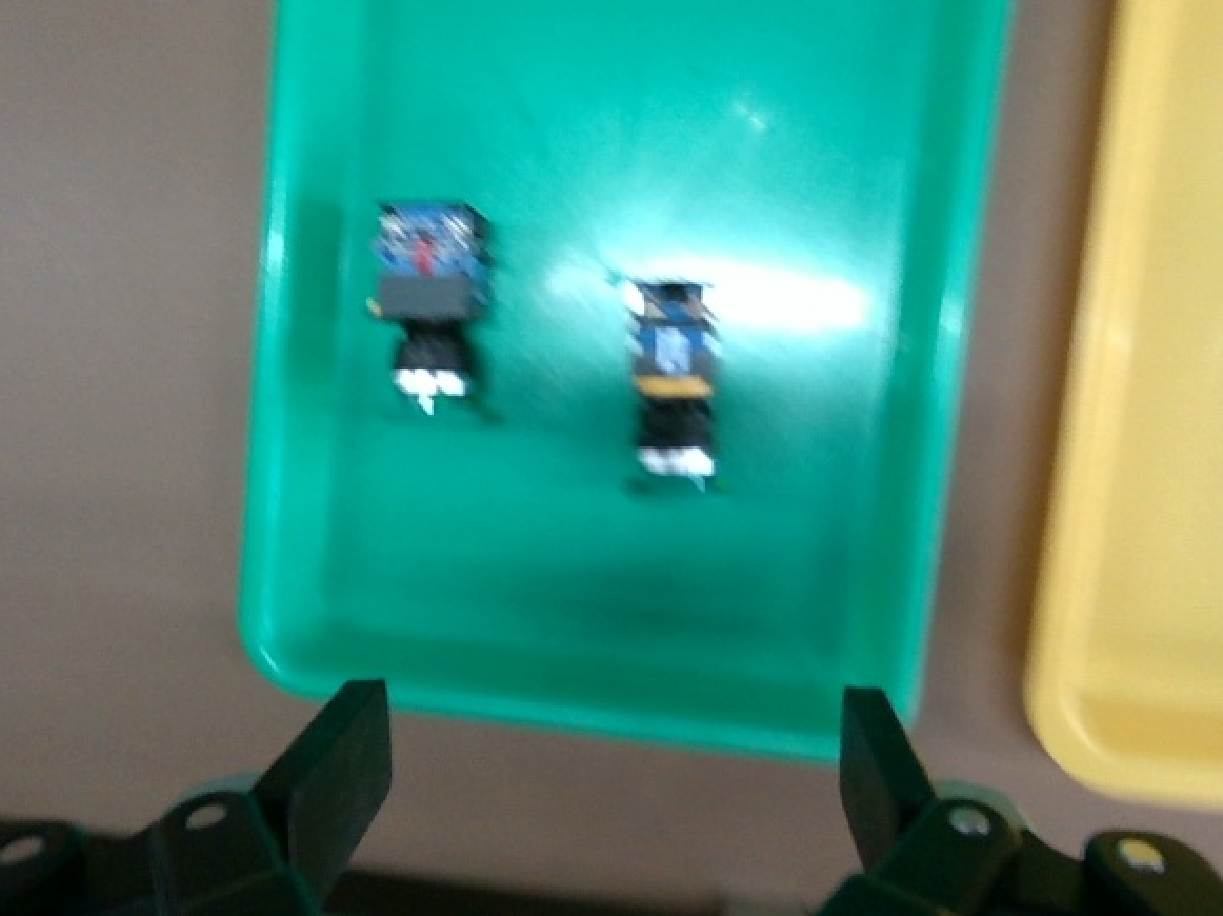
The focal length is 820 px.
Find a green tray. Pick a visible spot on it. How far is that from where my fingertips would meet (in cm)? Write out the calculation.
Where the fingertips would meet: at (623, 711), depth ≈ 16.4 cm
Green tray: at (729, 95), depth ≈ 30.1 cm
Ahead = object depth - fingertip depth = 30.1 - 16.4 = 13.7 cm
Right of the fingertips ≈ 3.0 cm
Down from the fingertips ≈ -17.8 cm
Straight-line distance = √(ahead² + right² + down²) = √(13.7² + 3.0² + (-17.8)²) = 22.7 cm
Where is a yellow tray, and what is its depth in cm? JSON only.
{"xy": [1188, 641], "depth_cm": 31.0}
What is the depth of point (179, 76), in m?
0.310
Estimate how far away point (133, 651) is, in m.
0.331
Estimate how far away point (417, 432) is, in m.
0.317
